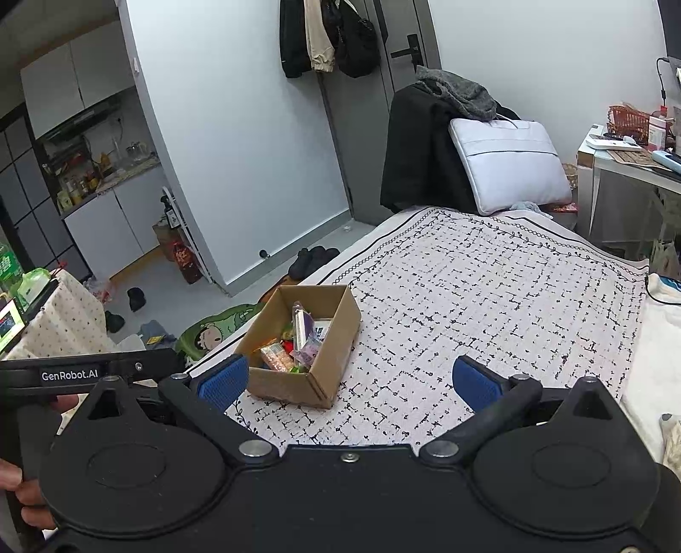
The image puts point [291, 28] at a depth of 118.4cm.
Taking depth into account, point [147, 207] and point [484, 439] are 271.7cm apart.
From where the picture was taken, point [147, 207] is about 212.7cm away.
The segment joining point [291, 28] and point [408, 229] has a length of 124.7cm.
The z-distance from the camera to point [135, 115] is 208.4cm.
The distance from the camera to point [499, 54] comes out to 81.8cm.
